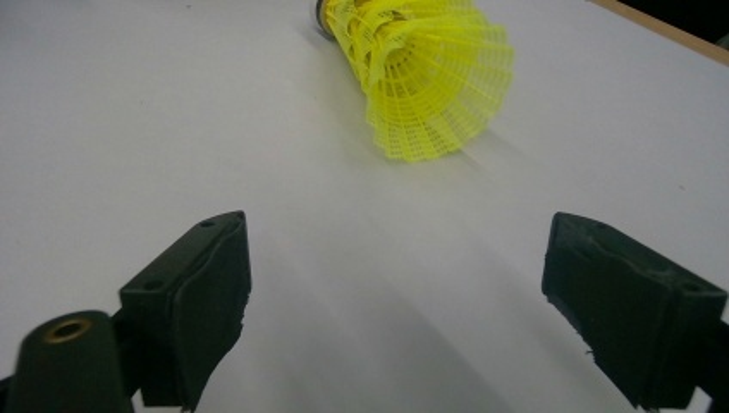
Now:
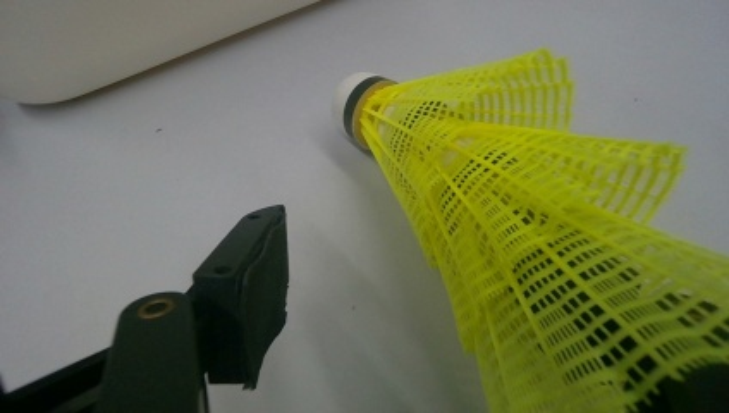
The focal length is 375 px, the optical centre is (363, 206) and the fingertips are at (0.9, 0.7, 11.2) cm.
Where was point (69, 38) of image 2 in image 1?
out of view
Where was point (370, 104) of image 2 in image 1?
[330, 3]
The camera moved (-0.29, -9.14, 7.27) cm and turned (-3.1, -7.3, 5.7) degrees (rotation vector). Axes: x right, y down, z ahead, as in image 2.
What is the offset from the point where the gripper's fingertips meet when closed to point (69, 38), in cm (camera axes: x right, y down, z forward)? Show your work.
Same point in image 1: out of view, so can't triangulate
Estimated depth ~ 15.6 cm
Right of the camera ~ -12.4 cm
Down from the camera ~ -7.0 cm
From the fingertips = (right, down, depth) - fingertips = (-12.4, -7.0, 15.6) - (0.9, 0.7, 11.2) = (-13.3, -7.7, 4.4) cm
Is that point where the fingertips would close? no
